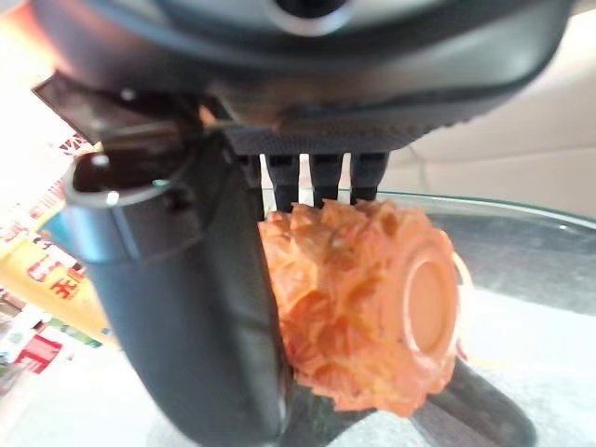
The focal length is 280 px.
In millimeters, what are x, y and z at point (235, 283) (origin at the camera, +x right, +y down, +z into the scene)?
(-14, 11, 63)

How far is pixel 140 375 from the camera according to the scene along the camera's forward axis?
0.066m

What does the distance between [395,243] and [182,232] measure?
7.2 cm

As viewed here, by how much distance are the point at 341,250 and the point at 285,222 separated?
32 mm

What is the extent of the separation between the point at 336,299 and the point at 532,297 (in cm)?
12.7

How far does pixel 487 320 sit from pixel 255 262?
0.150 m

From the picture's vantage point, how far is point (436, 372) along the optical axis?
0.101m

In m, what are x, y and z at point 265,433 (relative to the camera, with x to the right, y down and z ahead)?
(-0.009, 0.058, 0.081)

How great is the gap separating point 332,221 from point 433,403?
13.2 centimetres

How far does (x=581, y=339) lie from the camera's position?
13.0 cm

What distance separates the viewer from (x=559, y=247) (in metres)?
0.155

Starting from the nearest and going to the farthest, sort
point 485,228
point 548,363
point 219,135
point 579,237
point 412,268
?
point 219,135 < point 412,268 < point 548,363 < point 579,237 < point 485,228

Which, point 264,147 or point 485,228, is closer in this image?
point 264,147

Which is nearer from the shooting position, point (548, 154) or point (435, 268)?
point (435, 268)

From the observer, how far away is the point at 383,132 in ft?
0.212

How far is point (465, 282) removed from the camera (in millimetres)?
178

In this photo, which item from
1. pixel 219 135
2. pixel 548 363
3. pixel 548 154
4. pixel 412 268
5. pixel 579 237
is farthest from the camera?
pixel 548 154

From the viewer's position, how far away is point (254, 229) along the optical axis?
2.76 inches

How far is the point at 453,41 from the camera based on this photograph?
0.040m

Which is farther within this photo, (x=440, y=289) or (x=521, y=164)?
(x=521, y=164)

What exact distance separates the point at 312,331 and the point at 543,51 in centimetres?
8.6

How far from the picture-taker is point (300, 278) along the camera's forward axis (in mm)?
103

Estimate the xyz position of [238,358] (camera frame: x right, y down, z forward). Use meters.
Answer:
(-0.014, 0.030, 0.068)
